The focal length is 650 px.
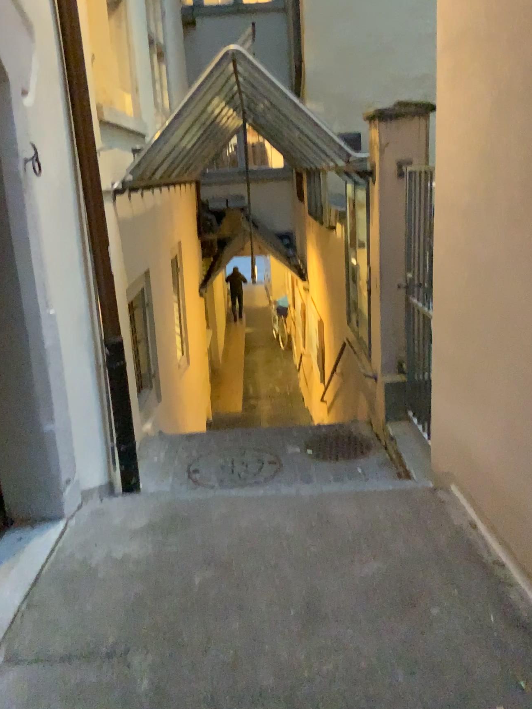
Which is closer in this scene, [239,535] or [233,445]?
[239,535]

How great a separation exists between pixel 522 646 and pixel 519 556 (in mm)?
345

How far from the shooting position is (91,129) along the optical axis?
11.1ft

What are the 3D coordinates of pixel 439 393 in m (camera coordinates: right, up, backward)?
(0.81, -0.18, -3.04)

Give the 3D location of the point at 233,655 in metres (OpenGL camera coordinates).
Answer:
(-0.10, -0.88, -1.93)

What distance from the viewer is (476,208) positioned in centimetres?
245

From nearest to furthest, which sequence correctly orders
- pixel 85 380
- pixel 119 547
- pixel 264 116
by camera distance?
pixel 119 547
pixel 85 380
pixel 264 116

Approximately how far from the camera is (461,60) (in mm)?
2463

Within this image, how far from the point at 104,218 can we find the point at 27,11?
116 cm

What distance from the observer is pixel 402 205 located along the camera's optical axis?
4.23 m

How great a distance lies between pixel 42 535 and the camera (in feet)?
8.82

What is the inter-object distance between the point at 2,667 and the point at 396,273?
10.8ft

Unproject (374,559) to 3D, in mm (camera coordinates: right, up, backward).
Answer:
(399, -750, -2406)

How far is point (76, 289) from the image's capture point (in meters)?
3.45

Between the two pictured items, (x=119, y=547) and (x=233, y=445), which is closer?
(x=119, y=547)

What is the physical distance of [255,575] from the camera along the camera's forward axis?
2.34m

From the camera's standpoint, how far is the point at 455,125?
2.56m

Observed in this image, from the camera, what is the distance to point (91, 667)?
1.90 meters

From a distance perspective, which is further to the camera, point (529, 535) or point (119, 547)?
point (119, 547)

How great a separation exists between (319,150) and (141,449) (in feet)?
8.27

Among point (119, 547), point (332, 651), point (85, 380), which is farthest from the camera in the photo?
point (85, 380)

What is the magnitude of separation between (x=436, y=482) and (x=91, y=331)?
201cm

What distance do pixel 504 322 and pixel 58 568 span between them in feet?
6.04
